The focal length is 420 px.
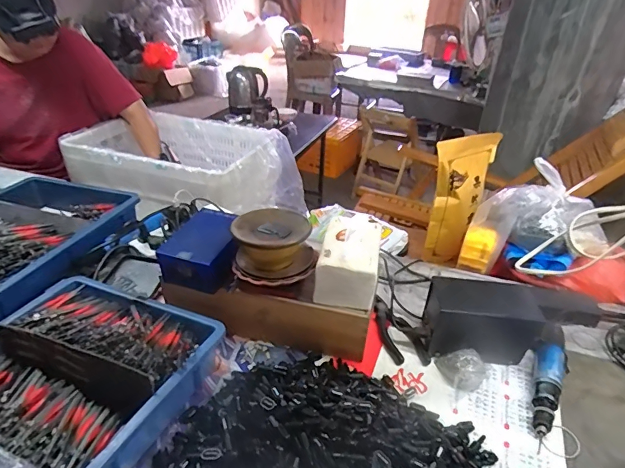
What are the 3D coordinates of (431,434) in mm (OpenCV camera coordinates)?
(155, 262, 526)

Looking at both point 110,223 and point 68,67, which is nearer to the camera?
point 110,223

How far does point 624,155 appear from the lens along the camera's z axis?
1.140 meters

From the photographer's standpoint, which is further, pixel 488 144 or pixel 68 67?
pixel 68 67

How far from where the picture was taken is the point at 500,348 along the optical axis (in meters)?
0.652

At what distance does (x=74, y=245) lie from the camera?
31.68 inches

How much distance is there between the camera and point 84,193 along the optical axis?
99.8 cm

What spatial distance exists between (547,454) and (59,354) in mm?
655

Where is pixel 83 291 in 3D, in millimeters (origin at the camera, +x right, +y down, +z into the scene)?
(-364, 94, 686)

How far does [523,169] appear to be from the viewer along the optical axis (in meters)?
1.785

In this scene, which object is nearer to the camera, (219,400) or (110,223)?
(219,400)

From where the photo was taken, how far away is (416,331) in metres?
0.676

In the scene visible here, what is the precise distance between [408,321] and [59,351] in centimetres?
52.8

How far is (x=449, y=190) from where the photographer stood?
38.13 inches

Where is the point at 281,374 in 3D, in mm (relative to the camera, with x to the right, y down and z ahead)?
(-43, 202, 591)

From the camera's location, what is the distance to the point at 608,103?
5.442ft

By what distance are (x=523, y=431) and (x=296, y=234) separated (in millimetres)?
424

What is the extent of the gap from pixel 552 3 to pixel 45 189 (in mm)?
1728

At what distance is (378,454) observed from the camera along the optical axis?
1.566 feet

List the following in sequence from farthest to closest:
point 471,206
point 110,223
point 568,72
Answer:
1. point 568,72
2. point 471,206
3. point 110,223

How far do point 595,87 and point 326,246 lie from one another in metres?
1.569

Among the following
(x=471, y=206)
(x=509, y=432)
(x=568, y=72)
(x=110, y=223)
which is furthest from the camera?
(x=568, y=72)

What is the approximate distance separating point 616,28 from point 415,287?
56.01 inches
